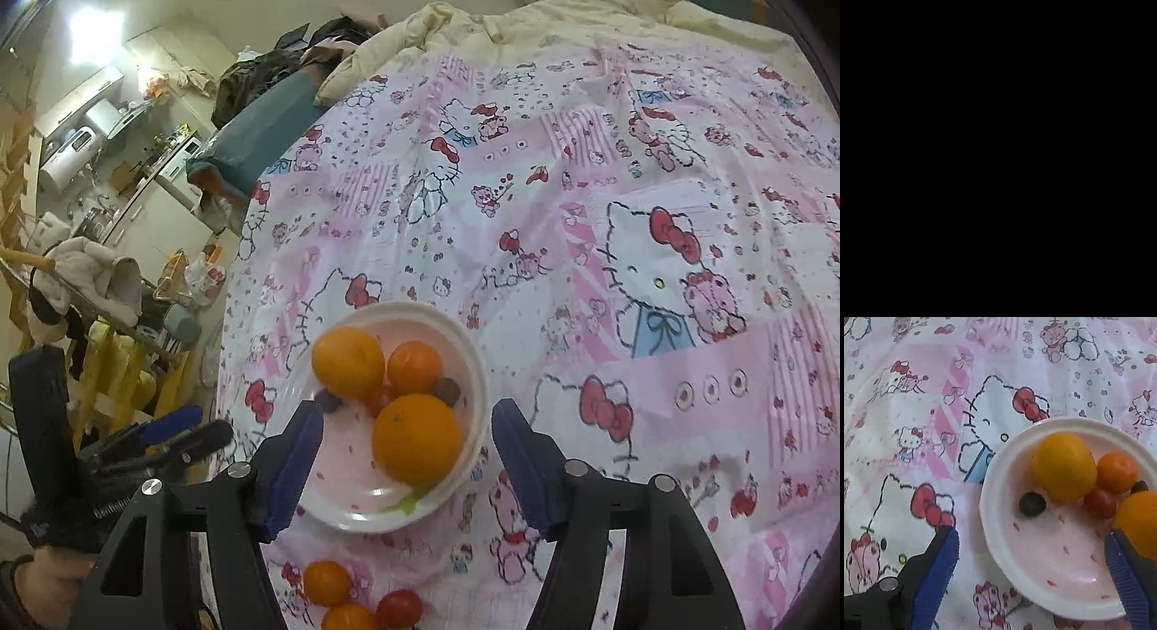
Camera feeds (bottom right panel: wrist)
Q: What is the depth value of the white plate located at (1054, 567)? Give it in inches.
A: 8.6 in
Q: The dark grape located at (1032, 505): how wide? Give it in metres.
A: 0.023 m
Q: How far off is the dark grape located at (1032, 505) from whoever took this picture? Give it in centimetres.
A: 22.9 cm
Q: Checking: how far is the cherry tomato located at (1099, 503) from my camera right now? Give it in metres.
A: 0.234 m
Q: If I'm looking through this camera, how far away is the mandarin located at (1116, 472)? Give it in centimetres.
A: 24.4 cm
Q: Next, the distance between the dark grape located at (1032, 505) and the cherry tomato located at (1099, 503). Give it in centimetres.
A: 6.1 cm
